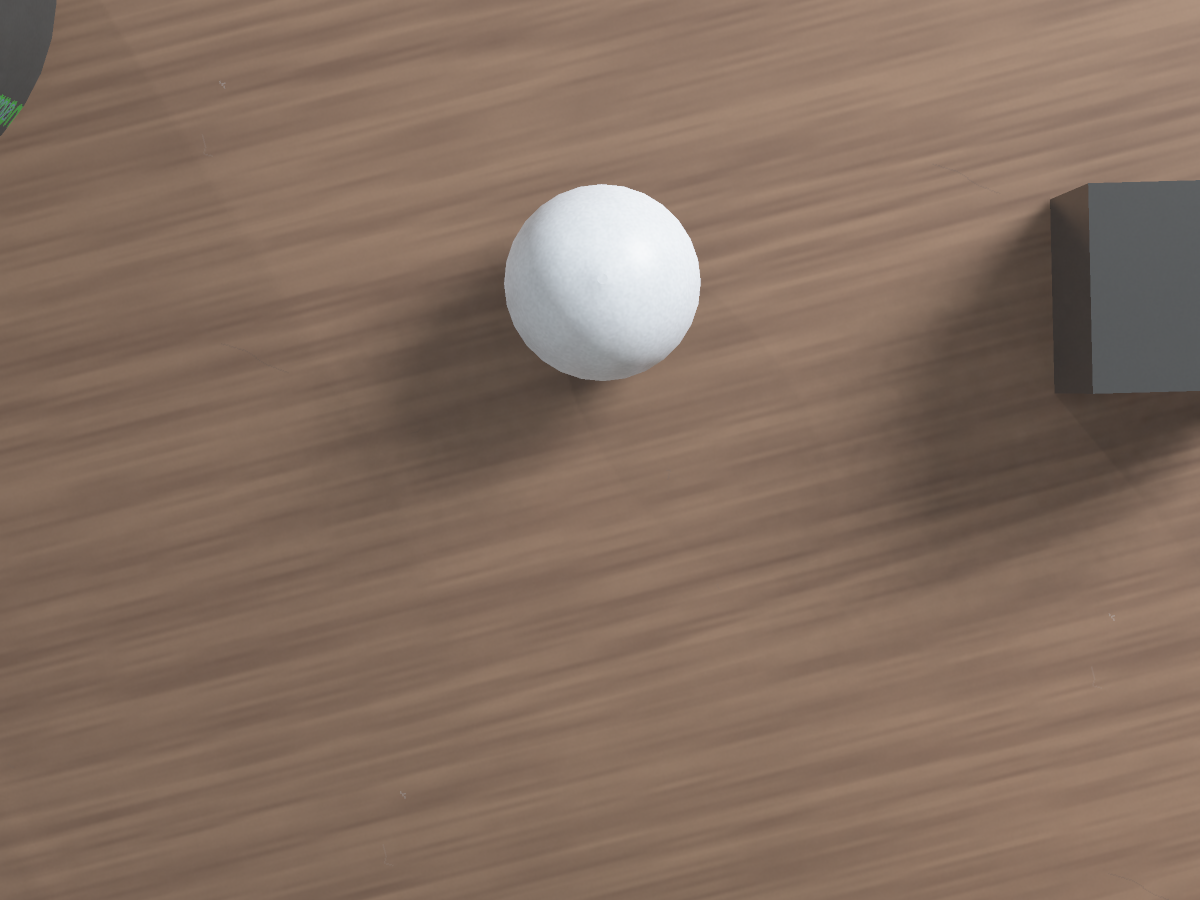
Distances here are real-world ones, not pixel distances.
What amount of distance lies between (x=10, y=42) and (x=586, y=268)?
0.122 m

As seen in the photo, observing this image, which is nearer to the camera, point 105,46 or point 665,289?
point 665,289

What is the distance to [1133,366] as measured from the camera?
48.3cm

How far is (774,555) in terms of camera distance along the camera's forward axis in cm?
52.5

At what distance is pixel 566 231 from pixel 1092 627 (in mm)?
142

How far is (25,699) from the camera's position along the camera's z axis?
0.526 metres

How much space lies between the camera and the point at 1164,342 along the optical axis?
483 millimetres

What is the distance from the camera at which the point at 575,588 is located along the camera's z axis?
1.723ft

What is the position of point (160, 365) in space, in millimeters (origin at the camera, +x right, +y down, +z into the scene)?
(-93, -18, 524)

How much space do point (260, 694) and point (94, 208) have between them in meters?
0.108

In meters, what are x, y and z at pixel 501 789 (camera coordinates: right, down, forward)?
(-0.021, 0.072, 0.526)

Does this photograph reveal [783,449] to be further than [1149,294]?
Yes

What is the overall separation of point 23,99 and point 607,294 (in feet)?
0.431

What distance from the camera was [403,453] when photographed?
0.525m

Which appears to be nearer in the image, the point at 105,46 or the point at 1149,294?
the point at 1149,294

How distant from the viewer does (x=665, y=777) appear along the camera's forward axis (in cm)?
52.6

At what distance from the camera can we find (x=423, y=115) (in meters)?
0.523

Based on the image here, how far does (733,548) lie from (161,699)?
0.125 meters

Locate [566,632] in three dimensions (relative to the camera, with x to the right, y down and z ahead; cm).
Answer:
(-0.7, 3.9, 52.5)

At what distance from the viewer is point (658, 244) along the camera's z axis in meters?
0.488

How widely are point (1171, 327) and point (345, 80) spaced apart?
0.584ft
